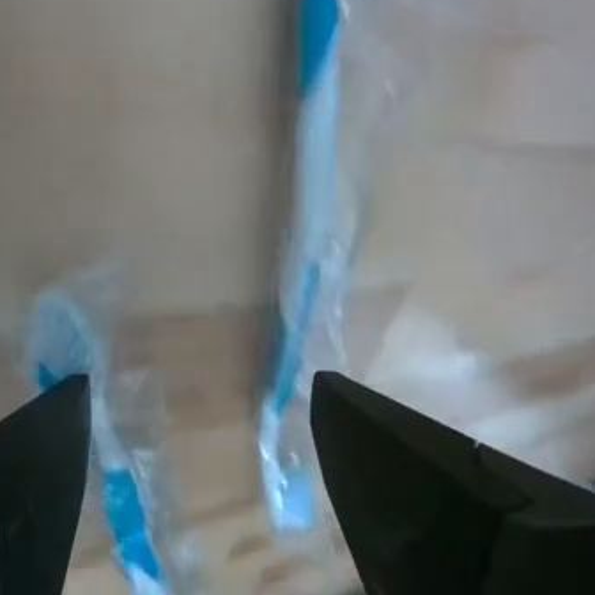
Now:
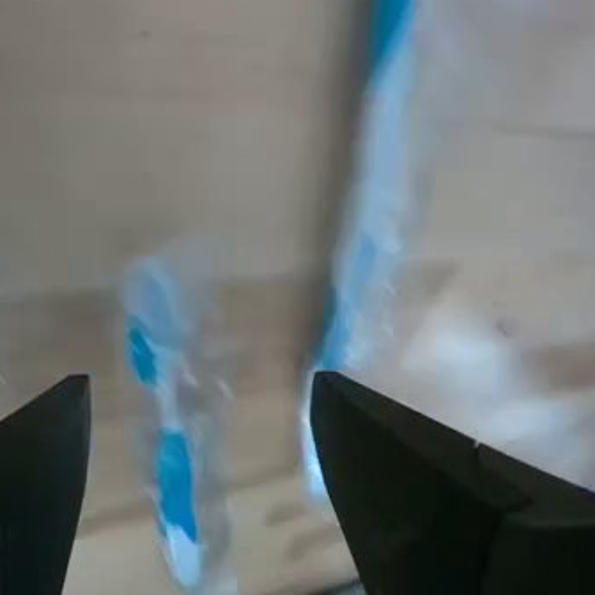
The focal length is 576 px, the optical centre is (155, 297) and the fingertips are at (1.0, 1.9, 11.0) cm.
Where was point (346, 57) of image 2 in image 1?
[275, 75]
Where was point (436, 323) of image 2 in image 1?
[394, 344]
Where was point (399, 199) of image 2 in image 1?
[343, 214]
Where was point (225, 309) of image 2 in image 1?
[157, 341]
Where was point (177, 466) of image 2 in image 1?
[126, 506]
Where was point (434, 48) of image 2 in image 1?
[366, 59]
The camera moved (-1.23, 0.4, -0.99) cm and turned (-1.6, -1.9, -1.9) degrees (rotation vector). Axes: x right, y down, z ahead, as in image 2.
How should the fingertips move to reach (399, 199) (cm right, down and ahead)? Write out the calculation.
Match in image 1: (343, 214)
Lens distortion: small
With the camera's turn undone = (343, 214) rotated by (1.6, 1.9, 1.9) degrees = (368, 203)
Shift in x = 368 − 399 = -31 px
Pixels from centre = 368 − 155 = 213 px
Depth = (focal length × move right − pixels from centre × move ahead) ÷ shift = (576 × (-1.23) − 213 × (-0.99)) ÷ (-31) = (-708.48 − (-210.87)) ÷ (-31) = -497.61 ÷ (-31) = 16.1 cm
Right of the camera = (x − centre x) × depth ÷ focal length = (399 − 155) × 16.1 ÷ 576 = 6.8 cm
Down from the camera = (y − centre y) × depth ÷ focal length = (199 − 297) × 16.1 ÷ 576 = -2.7 cm
Offset = (right, down, depth) − fingertips = (6.8, -2.7, 16.1) − (1.0, 1.9, 11.0) = (5.8, -4.6, 5.1) cm
If I closed now, would that point be between the fingertips? no
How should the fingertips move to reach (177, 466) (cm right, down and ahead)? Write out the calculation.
Match in image 1: (126, 506)
Lens distortion: small
With the camera's turn undone = (126, 506) rotated by (1.6, 1.9, 1.9) degrees = (139, 487)
Shift in x = 139 − 177 = -38 px
Pixels from centre = 139 − 155 = -16 px
Depth = (focal length × move right − pixels from centre × move ahead) ÷ shift = (576 × (-1.23) − (-16) × (-0.99)) ÷ (-38) = (-708.48 − 15.84) ÷ (-38) = -724.32 ÷ (-38) = 19.1 cm
Right of the camera = (x − centre x) × depth ÷ focal length = (177 − 155) × 19.1 ÷ 576 = 0.7 cm
Down from the camera = (y − centre y) × depth ÷ focal length = (466 − 297) × 19.1 ÷ 576 = 5.6 cm
Offset = (right, down, depth) − fingertips = (0.7, 5.6, 19.1) − (1.0, 1.9, 11.0) = (-0.3, 3.7, 8.1) cm
If I closed now, would that point be between the fingertips? no
